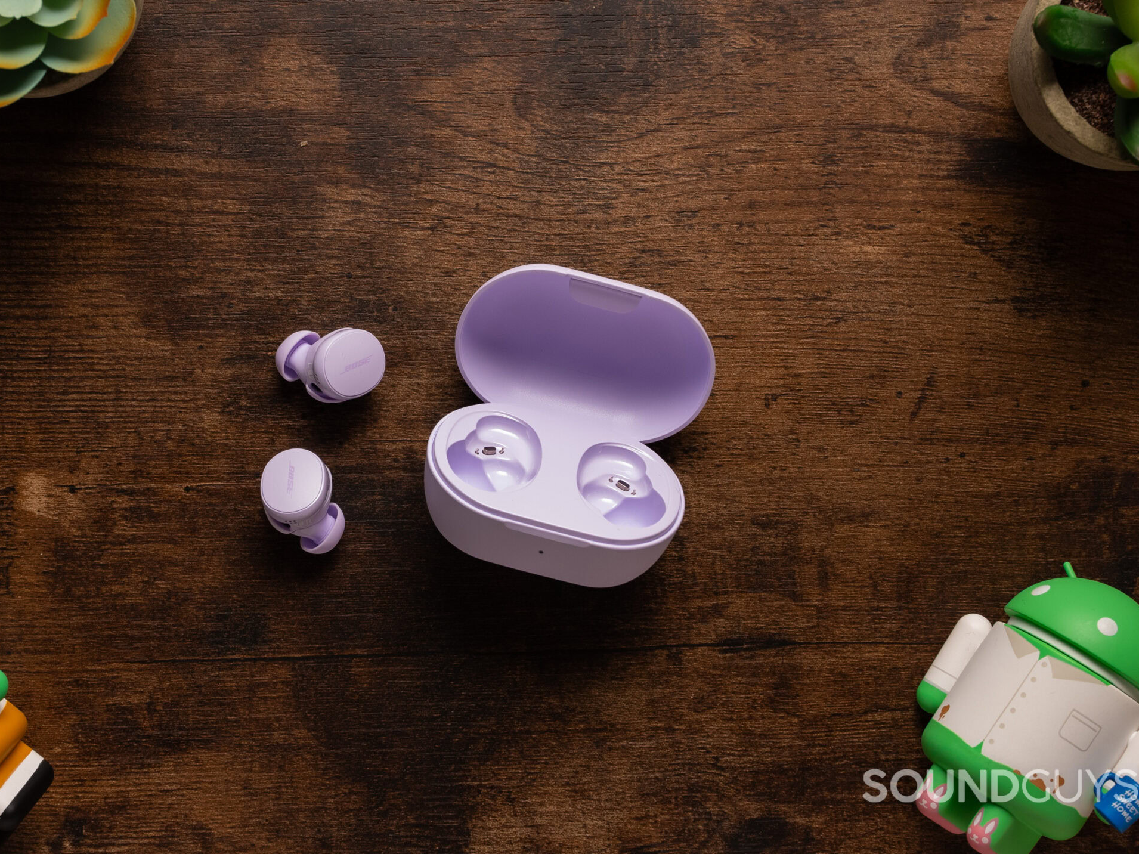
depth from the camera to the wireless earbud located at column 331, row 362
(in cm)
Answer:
It's roughly 25.4 cm from the lens.
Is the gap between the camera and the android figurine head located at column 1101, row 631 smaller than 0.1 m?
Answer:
No
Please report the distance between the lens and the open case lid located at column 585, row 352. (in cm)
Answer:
26.2 cm or so.
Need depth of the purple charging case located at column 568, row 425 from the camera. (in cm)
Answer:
Close to 26.3 cm.
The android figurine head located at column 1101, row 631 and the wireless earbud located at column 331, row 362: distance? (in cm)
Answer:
Estimated: 19.7 cm.
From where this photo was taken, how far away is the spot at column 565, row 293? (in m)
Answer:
Around 0.253 m.
